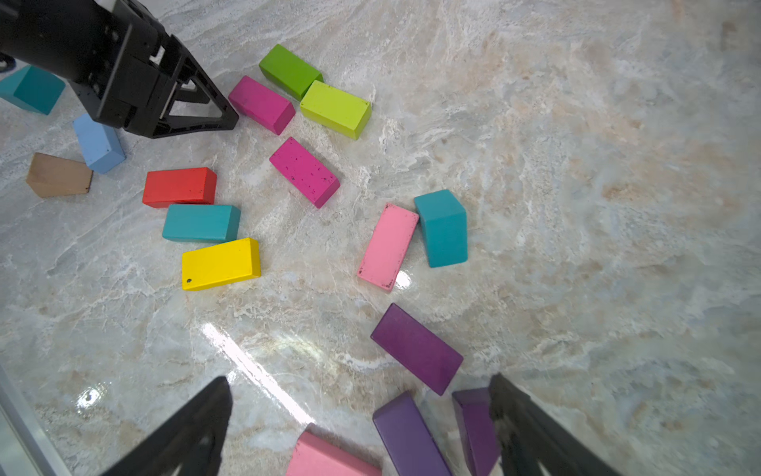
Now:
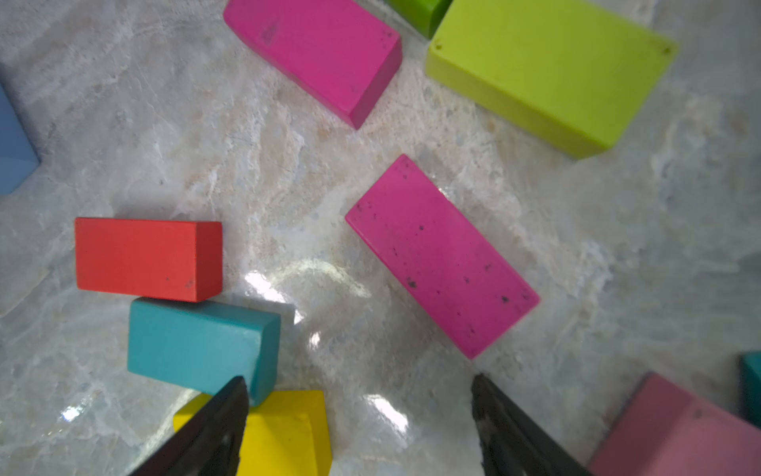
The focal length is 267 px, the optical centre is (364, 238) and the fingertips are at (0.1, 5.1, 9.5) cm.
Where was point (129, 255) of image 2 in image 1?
[173, 183]
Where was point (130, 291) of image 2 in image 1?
[171, 199]
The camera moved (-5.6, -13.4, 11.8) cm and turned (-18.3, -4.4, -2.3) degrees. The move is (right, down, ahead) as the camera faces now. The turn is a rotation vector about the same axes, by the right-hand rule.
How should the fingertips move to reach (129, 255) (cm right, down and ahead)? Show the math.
Match in image 1: (173, 183)
Lens distortion: small
With the camera's turn undone = (173, 183) rotated by (18.3, 4.4, 2.3) degrees = (185, 82)
Parallax in y = 82 - 255 = -173 px
Pixels from centre = 82 - 238 = -156 px
Depth = (focal length * move down - pixels from centre * move ahead) / parallax = (267 * (-13.4) - (-156) * 11.8) / (-173) = (-3577.8 - (-1840.8)) / (-173) = -1737 / (-173) = 10.0 cm
Right of the camera = (x - centre x) * depth / focal length = (129 - 364) * 10.0 / 267 = -8.8 cm
Down from the camera = (y - centre y) * depth / focal length = (255 - 238) * 10.0 / 267 = 0.6 cm
From the fingertips = (right, down, depth) - fingertips = (-8.8, 0.6, 10.0) - (0.1, 5.1, 9.5) = (-8.9, -4.5, 0.5) cm
Between the fingers? no
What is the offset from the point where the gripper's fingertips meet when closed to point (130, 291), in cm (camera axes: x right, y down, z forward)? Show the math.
Match in image 1: (171, 199)
Lens distortion: small
With the camera's turn undone = (171, 199) rotated by (18.3, 4.4, 2.3) degrees = (186, 101)
Parallax in y = 101 - 291 = -190 px
Pixels from centre = 101 - 238 = -137 px
Depth = (focal length * move down - pixels from centre * move ahead) / parallax = (267 * (-13.4) - (-137) * 11.8) / (-190) = (-3577.8 - (-1616.6)) / (-190) = -1961.2 / (-190) = 10.3 cm
Right of the camera = (x - centre x) * depth / focal length = (130 - 364) * 10.3 / 267 = -9.0 cm
Down from the camera = (y - centre y) * depth / focal length = (291 - 238) * 10.3 / 267 = 2.0 cm
From the fingertips = (right, down, depth) - fingertips = (-9.0, 2.0, 10.3) - (0.1, 5.1, 9.5) = (-9.1, -3.1, 0.8) cm
Between the fingers? no
